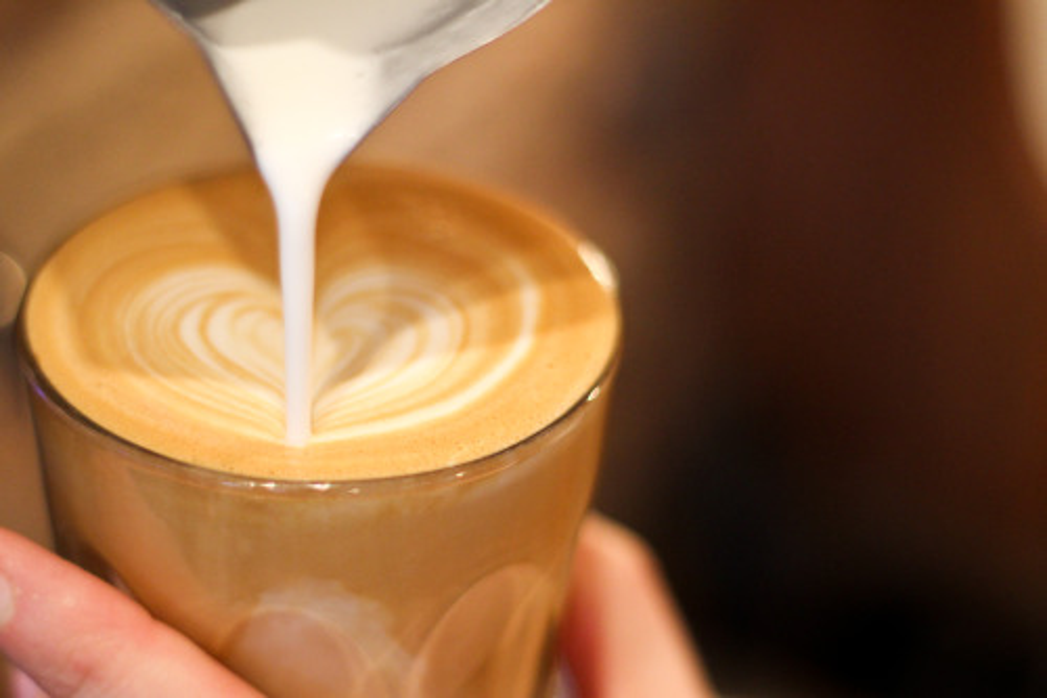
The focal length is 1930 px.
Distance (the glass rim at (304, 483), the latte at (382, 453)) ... 16 mm
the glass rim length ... 78 mm
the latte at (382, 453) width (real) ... 84 mm
